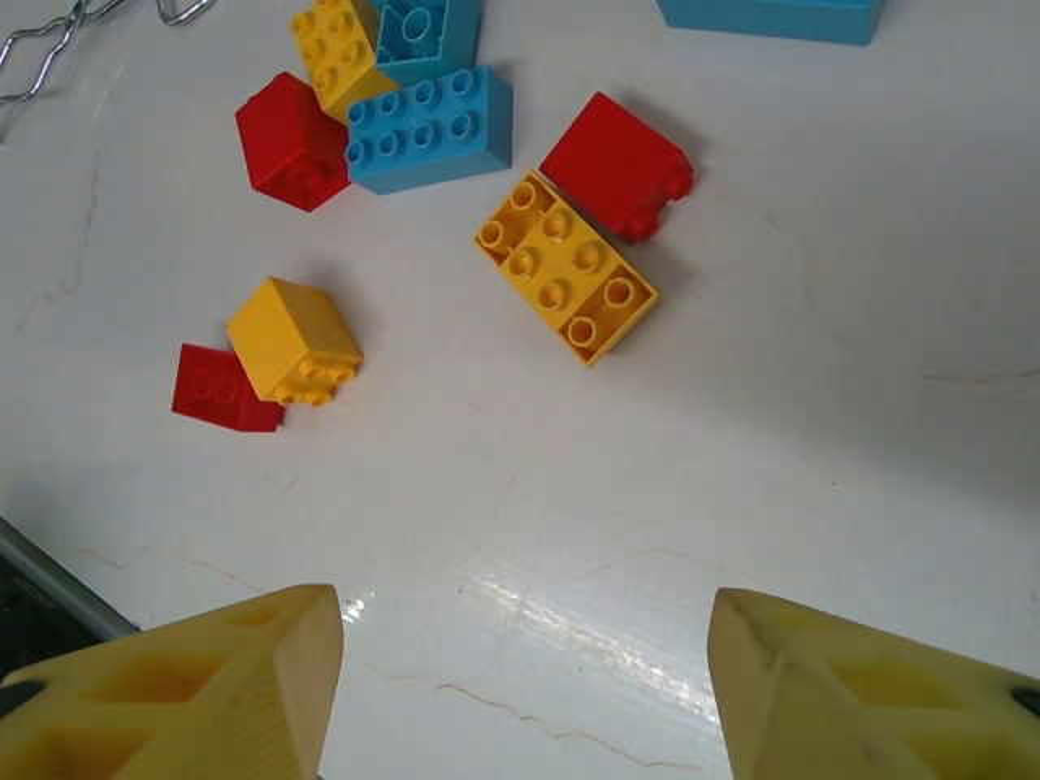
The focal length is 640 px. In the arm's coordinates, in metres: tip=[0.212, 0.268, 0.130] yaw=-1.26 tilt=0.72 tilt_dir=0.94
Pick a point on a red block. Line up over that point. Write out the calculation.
Red block: at (611, 163)
Spot straight below the gripper: (697, 532)
Offset right in the image ≈ -0.021 m
Offset up in the image ≈ 0.116 m
Image right, in the arm's axes = (cos(yaw), sin(yaw)) = (cos(-1.26), sin(-1.26)) = (0.306, -0.952)
Image up, in the arm's axes = (-sin(yaw), cos(yaw)) = (0.952, 0.306)
Move = offset right × image right + offset up × image up = -0.021 × (0.306, -0.952) + 0.116 × (0.952, 0.306) = (0.104, 0.055) m
New position = tip + move = (0.212, 0.268) + (0.104, 0.055) = (0.316, 0.323) m
Length of the move = √(0.104² + 0.055²) = 0.118 m
Lined up already (within 0.02 m)? 0.118 ≥ 0.02, so no
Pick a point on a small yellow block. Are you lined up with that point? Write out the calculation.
Small yellow block: at (333, 33)
Spot straight below the gripper: (697, 532)
Offset right in the image ≈ -0.133 m
Offset up in the image ≈ 0.190 m
Image right, in the arm's axes = (cos(yaw), sin(yaw)) = (cos(-1.26), sin(-1.26)) = (0.306, -0.952)
Image up, in the arm's axes = (-sin(yaw), cos(yaw)) = (0.952, 0.306)
Move = offset right × image right + offset up × image up = -0.133 × (0.306, -0.952) + 0.190 × (0.952, 0.306) = (0.140, 0.185) m
New position = tip + move = (0.212, 0.268) + (0.140, 0.185) = (0.352, 0.453) m
Length of the move = √(0.140² + 0.185²) = 0.232 m
Lined up (within 0.02 m)? 0.232 ≥ 0.02, so no
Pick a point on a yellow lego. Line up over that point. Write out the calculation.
Yellow lego: at (294, 345)
Spot straight below the gripper: (697, 532)
Offset right in the image ≈ -0.140 m
Offset up in the image ≈ 0.063 m
Image right, in the arm's axes = (cos(yaw), sin(yaw)) = (cos(-1.26), sin(-1.26)) = (0.306, -0.952)
Image up, in the arm's axes = (-sin(yaw), cos(yaw)) = (0.952, 0.306)
Move = offset right × image right + offset up × image up = -0.140 × (0.306, -0.952) + 0.063 × (0.952, 0.306) = (0.017, 0.153) m
New position = tip + move = (0.212, 0.268) + (0.017, 0.153) = (0.229, 0.421) m
Length of the move = √(0.017² + 0.153²) = 0.154 m
Lined up already (within 0.02 m)? 0.154 ≥ 0.02, so no
